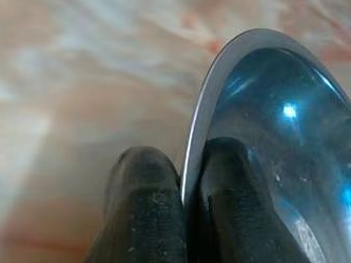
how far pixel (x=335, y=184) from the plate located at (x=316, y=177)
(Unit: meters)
About 0.012 meters.
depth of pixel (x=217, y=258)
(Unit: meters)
About 0.064 meters.
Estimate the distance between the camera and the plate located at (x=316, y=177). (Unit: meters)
About 0.202 meters.
